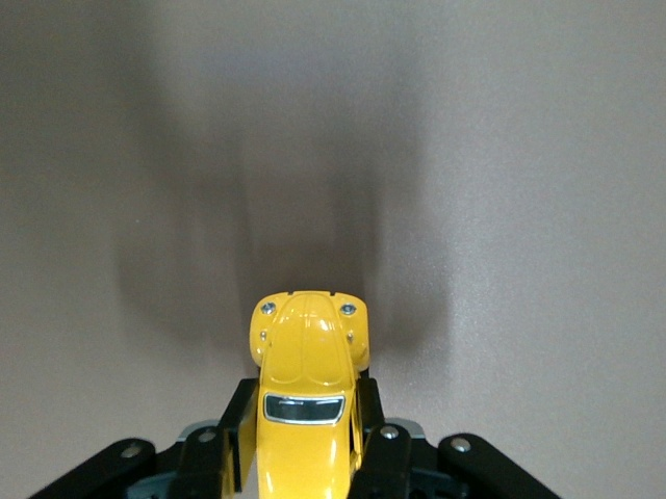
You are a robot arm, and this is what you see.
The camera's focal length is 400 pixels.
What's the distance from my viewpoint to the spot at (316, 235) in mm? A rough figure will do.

I'd estimate 165 mm.

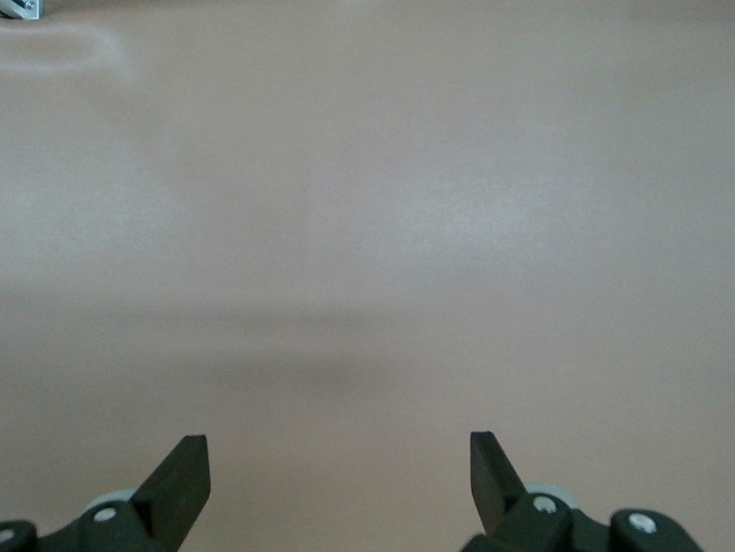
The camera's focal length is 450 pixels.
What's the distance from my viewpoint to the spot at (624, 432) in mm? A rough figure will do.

I'd estimate 628 mm.

